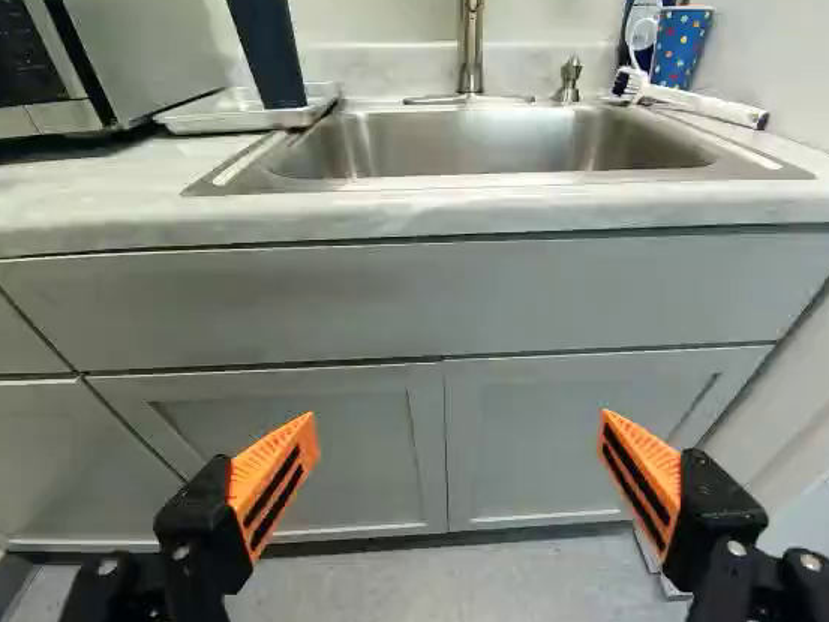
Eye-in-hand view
Camera directions only: what left/right, up/down and forward/back move takes the cup seen at [685, 26] to the white brush seen at [631, 86]? In cm, please. Round it. Positive means left and up and forward.
[+7, -8, +5]
If the tray seen at [252, 117] were picked up and set down at the cup, which way would it have moved across the image: left or right?
right
Please say whether the cup is too wide for gripper fingers that open to 5 centimetres.
yes
